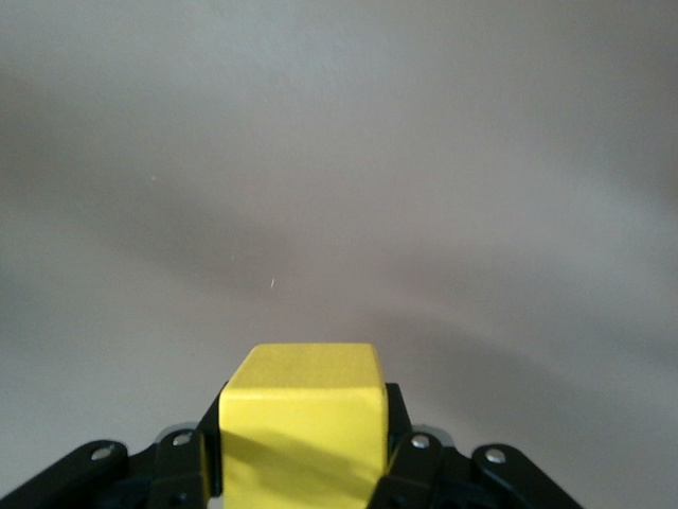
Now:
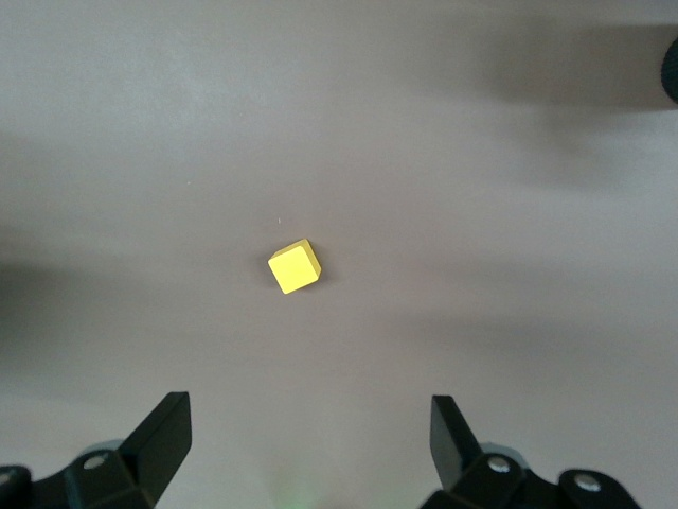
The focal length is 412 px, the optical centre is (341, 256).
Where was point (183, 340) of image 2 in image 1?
[83, 391]
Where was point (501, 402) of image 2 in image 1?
out of view
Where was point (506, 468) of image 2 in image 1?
on the gripper
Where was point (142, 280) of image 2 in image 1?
[46, 290]
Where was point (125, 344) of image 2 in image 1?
[1, 364]
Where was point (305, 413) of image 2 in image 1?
out of view
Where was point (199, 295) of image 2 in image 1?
[121, 341]
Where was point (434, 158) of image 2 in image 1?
[554, 279]
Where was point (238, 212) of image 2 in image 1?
[212, 247]
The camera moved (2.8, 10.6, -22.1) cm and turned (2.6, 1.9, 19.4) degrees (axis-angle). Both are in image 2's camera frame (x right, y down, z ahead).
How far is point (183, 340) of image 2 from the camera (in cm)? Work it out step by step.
Same point in image 1: (83, 391)
Lens distortion: small
With the camera's turn undone = (83, 391) rotated by (-2.6, -1.9, -19.4) degrees = (124, 499)
Shift in y = 499 − 340 = 159 px
Pixels from centre = 499 − 256 = 243 px
Depth = (focal length × move down − pixels from centre × move ahead) / shift = (412 × 10.6 − 243 × (-22.1)) / 159 = (4367.2 − (-5370.3)) / 159 = 9737.5 / 159 = 61.2 cm
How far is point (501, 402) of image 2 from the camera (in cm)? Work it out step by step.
Same point in image 1: out of view, so can't triangulate
Depth by eye ≈ 60.7 cm
